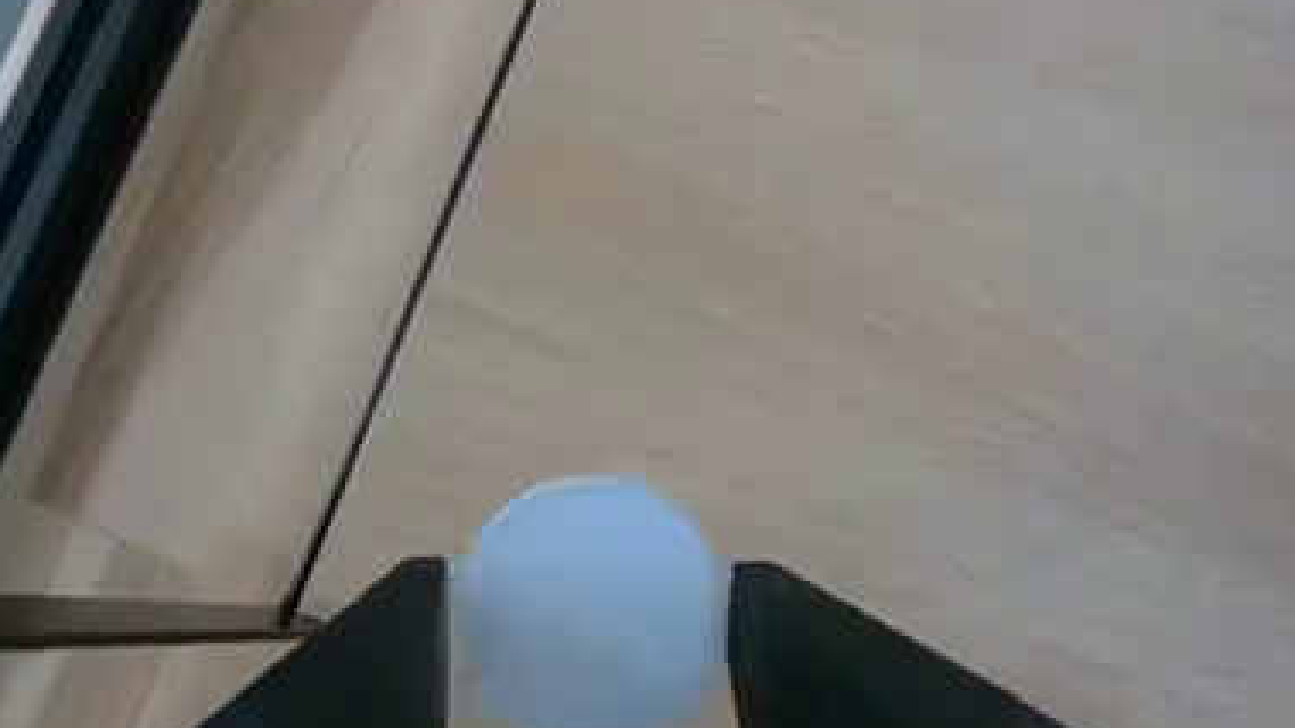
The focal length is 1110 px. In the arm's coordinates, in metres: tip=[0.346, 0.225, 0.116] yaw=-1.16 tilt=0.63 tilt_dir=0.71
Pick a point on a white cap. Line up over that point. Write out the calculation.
White cap: at (585, 610)
Spot straight below the gripper: (593, 606)
Error right in the picture ≈ 0.000 m
Error up in the picture ≈ -0.001 m
Picture right, in the arm's axes = (cos(yaw), sin(yaw)) = (cos(-1.16), sin(-1.16)) = (0.399, -0.917)
Picture up, in the arm's axes = (-sin(yaw), cos(yaw)) = (0.917, 0.399)
Move = error right × picture right + error up × picture up = 0.000 × (0.399, -0.917) + (-0.001) × (0.917, 0.399) = (-0.001, 0.000) m
New position = tip + move = (0.346, 0.225) + (-0.001, 0.000) = (0.345, 0.225) m
Distance to move = √((-0.001)² + 0.000²) = 0.001 m
Already lined up (within 0.02 m)? 0.001 < 0.02, so yes
